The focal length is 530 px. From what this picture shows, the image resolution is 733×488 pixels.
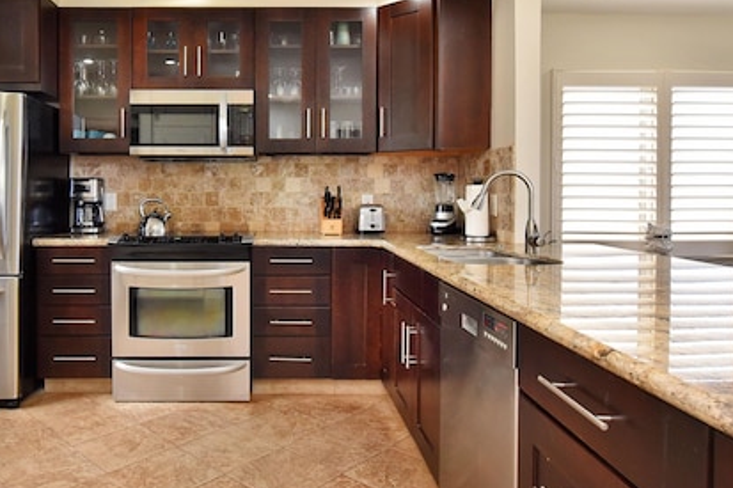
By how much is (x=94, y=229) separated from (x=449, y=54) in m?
2.47

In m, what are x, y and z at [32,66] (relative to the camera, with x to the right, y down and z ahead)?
(-1.93, -1.03, 2.87)

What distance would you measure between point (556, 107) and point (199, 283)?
2.63m

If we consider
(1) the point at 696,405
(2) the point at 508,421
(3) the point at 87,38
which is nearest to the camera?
(1) the point at 696,405

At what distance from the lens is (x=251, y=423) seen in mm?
2714

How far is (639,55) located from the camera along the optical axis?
3.96 m

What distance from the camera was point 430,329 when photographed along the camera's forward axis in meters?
2.20

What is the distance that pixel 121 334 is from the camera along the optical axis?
2907 millimetres

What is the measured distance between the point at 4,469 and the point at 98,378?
0.89 metres

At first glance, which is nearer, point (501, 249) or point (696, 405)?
point (696, 405)

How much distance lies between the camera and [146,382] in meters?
2.91

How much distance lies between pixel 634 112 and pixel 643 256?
2.08m

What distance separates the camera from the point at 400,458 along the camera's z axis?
2406 millimetres

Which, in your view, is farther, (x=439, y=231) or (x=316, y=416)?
(x=439, y=231)

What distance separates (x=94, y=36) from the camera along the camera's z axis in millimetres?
3114

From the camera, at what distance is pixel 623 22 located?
393 cm

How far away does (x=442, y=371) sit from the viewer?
195 centimetres

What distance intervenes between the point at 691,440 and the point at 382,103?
280cm

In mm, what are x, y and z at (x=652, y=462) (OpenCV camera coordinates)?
(423, 326, 865)

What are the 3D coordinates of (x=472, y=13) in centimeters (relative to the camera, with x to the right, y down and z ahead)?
(60, -134, 314)

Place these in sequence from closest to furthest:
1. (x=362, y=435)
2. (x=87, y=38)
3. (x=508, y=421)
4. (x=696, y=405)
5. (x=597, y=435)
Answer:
(x=696, y=405), (x=597, y=435), (x=508, y=421), (x=362, y=435), (x=87, y=38)

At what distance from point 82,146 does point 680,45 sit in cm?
413
